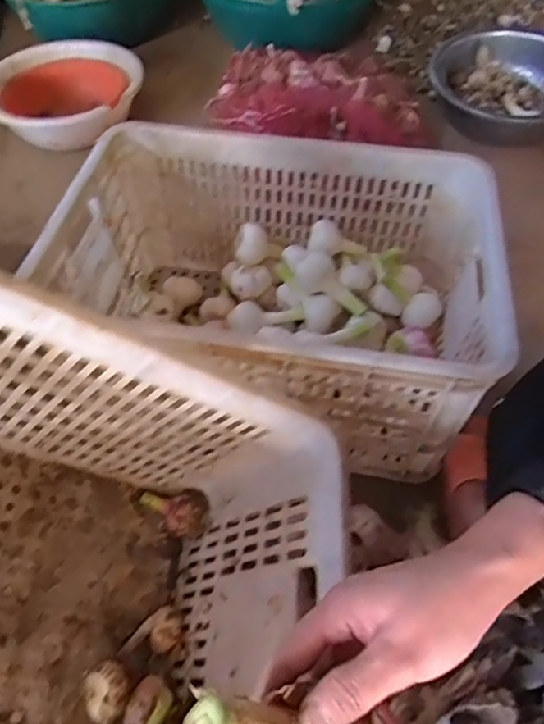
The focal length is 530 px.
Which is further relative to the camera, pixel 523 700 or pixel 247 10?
pixel 247 10

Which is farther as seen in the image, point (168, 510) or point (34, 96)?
point (34, 96)

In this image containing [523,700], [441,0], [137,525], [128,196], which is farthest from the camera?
[441,0]

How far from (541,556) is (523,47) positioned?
1.25 m

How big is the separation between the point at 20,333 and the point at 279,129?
2.644ft

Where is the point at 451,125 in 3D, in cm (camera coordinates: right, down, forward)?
(40.0, -52.8, 115.6)

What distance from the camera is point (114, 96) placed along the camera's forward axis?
118.6 cm

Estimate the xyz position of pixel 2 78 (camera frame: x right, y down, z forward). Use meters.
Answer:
(-0.621, -0.655, 1.175)

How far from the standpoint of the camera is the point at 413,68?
1.31 meters

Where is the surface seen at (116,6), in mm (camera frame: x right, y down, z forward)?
(-394, -897, 1275)

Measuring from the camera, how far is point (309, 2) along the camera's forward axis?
1.24 meters

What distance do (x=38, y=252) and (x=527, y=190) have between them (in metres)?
0.99

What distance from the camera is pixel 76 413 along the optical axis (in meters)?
0.54

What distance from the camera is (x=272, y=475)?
0.60 meters

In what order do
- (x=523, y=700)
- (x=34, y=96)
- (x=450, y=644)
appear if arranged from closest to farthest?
(x=450, y=644)
(x=523, y=700)
(x=34, y=96)

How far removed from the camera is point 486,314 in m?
0.59

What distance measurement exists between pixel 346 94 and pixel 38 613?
1.07 metres

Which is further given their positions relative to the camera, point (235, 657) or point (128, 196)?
point (128, 196)

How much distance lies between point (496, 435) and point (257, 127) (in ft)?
2.44

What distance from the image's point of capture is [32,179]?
108.2cm

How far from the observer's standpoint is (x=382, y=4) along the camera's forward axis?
1.32 metres

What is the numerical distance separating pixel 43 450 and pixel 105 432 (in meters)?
0.10

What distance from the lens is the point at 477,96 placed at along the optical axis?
115.1cm
